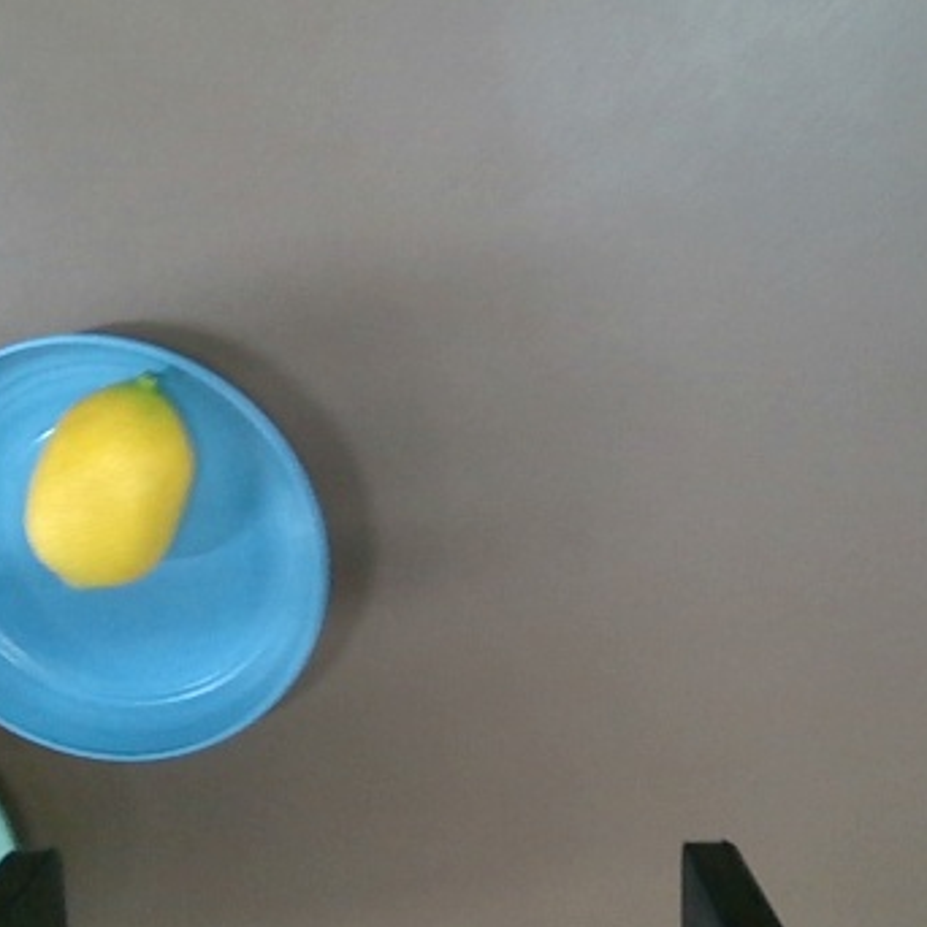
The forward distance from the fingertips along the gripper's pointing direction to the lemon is 10.2 inches.
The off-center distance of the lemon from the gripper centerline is 4.7 inches to the left.
